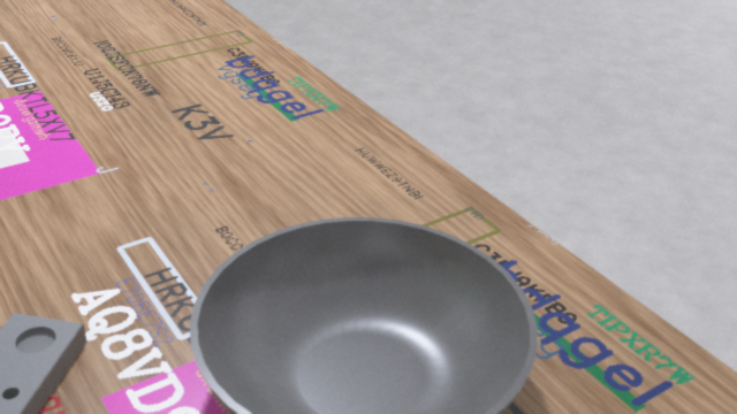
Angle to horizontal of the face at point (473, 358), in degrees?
About 39 degrees
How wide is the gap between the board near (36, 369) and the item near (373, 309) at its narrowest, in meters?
About 0.062 m
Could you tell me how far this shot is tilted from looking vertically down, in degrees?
About 56 degrees
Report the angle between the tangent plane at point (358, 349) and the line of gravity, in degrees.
About 90 degrees
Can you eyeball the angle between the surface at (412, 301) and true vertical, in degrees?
About 52 degrees
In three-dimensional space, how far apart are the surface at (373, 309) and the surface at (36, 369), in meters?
About 0.149 m
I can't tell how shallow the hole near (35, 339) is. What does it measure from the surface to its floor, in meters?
About 0.003 m
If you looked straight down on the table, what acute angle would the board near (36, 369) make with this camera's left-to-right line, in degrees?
About 79 degrees
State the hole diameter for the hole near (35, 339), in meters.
About 0.017 m
